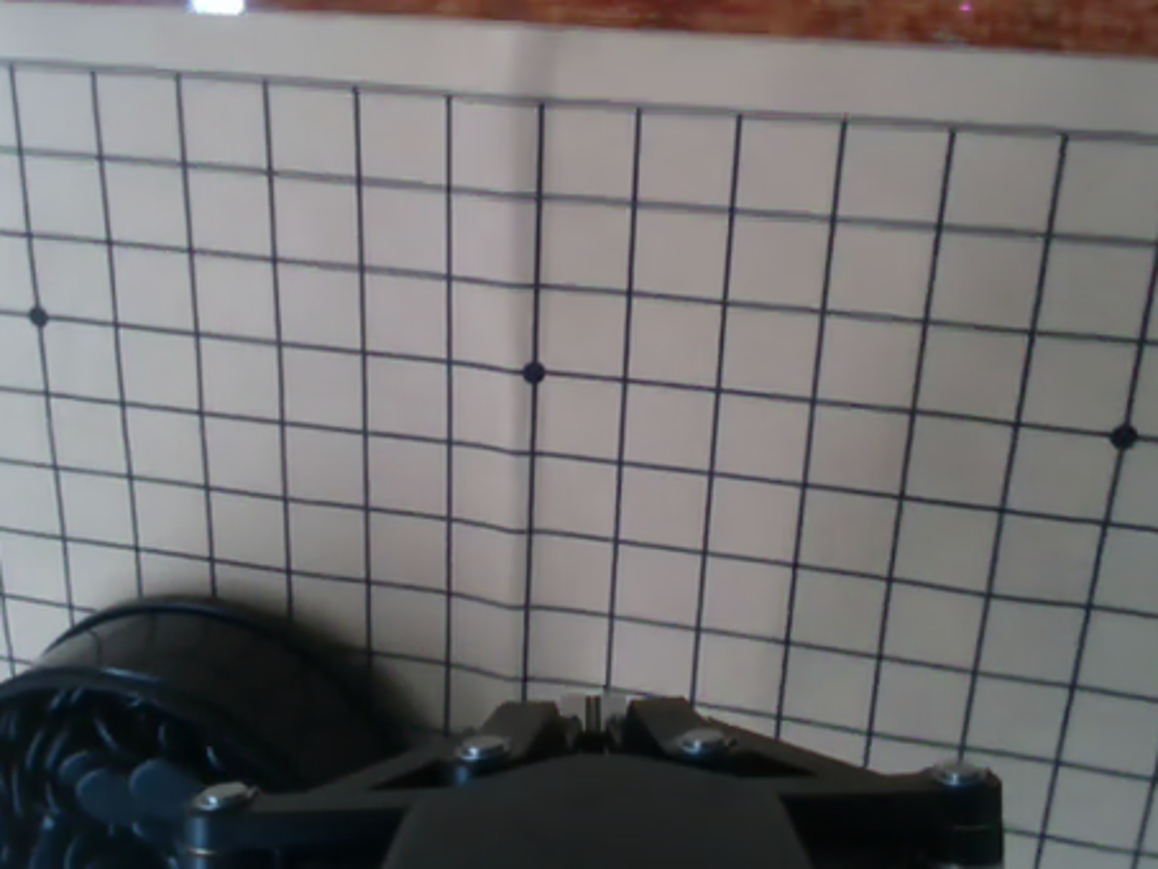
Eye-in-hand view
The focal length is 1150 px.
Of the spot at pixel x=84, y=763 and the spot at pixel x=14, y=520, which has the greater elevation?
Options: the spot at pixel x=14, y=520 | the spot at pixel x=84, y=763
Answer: the spot at pixel x=84, y=763
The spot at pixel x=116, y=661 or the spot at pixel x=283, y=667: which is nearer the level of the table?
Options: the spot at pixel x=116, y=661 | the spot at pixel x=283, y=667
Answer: the spot at pixel x=283, y=667
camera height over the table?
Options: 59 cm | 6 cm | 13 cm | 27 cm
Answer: 27 cm
